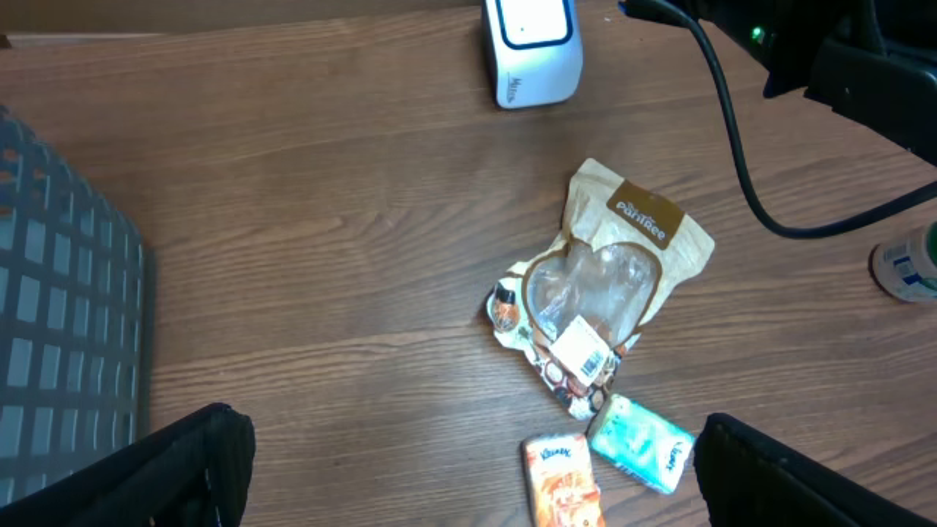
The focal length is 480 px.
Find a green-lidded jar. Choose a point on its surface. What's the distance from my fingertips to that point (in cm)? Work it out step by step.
Where the fingertips would meet: pixel (465, 433), depth ~ 9.5 cm
Green-lidded jar: pixel (902, 256), depth ~ 44.2 cm
Forward = object depth - fingertip depth = 44.2 - 9.5 = 34.7 cm
Right of the fingertips ~ 40.7 cm
Down from the fingertips ~ -4.1 cm
Straight-line distance = sqrt(forward**2 + right**2 + down**2) = sqrt(34.7**2 + 40.7**2 + (-4.1)**2) = 53.6 cm
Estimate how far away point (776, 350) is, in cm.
44.6
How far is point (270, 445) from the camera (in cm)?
40.2
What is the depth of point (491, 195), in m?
0.485
